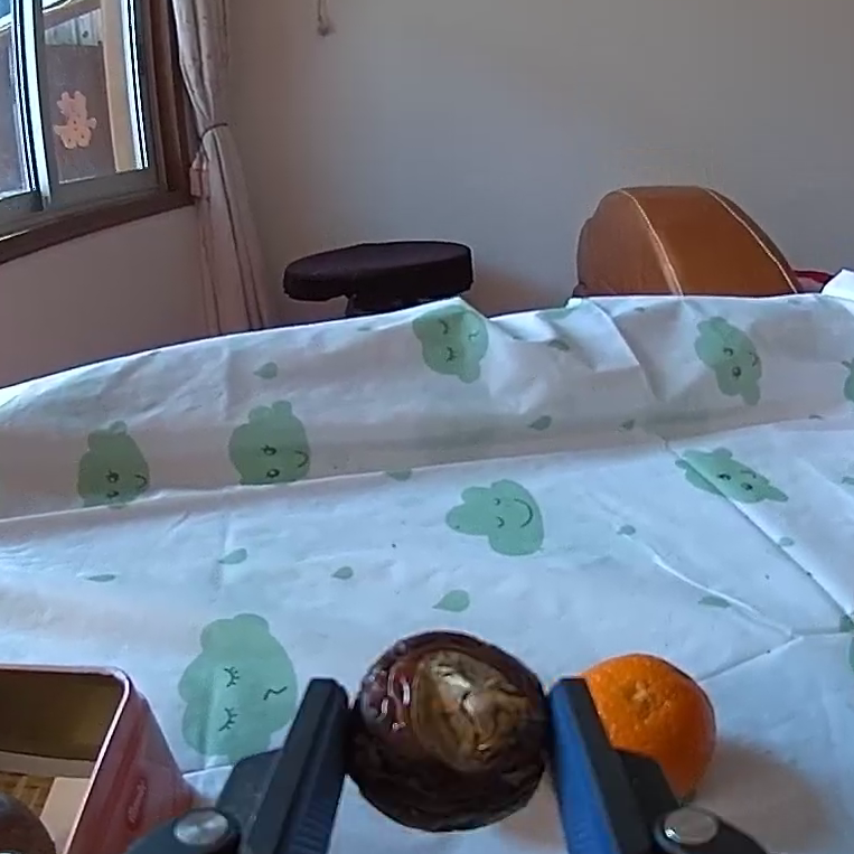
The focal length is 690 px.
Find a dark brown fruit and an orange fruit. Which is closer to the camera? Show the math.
Dark brown fruit: pixel (450, 726), depth: about 10.8 cm
Orange fruit: pixel (655, 711), depth: about 16.7 cm
Depths: 10.8 < 16.7
Closer: dark brown fruit
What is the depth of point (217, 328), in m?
2.22
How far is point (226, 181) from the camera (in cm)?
197.7
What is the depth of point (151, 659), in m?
0.24
